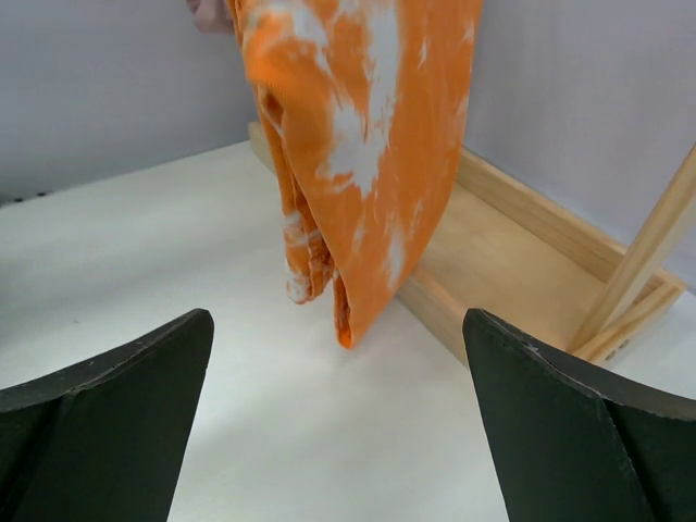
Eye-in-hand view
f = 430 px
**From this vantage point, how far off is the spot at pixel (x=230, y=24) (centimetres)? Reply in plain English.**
The spot at pixel (x=230, y=24) appears at a camera distance of 50.6 cm.

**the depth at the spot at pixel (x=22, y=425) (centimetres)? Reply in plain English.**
The camera sees the spot at pixel (x=22, y=425) at a depth of 6.6 cm.

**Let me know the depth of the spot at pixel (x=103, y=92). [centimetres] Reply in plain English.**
The depth of the spot at pixel (x=103, y=92) is 64.2 cm.

